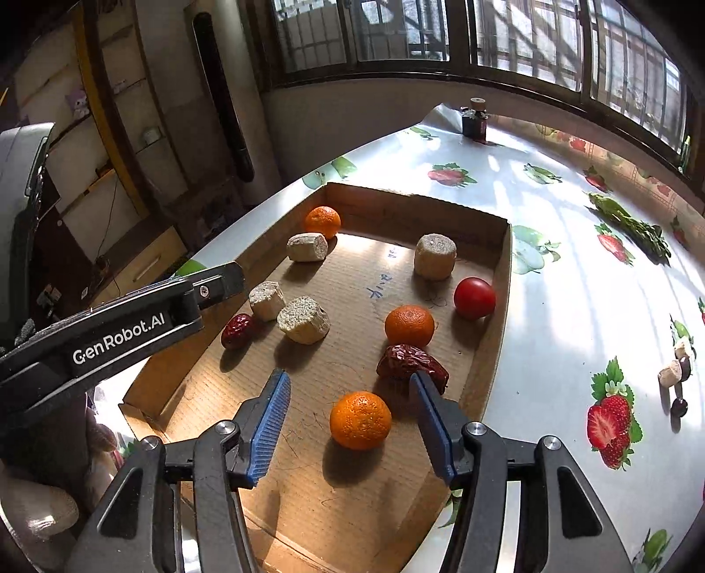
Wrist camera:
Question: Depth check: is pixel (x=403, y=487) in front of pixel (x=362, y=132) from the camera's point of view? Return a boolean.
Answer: true

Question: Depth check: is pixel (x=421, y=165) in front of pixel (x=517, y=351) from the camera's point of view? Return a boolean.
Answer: false

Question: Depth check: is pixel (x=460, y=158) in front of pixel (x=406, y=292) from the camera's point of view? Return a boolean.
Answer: false

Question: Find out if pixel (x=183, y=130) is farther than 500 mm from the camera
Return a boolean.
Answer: true

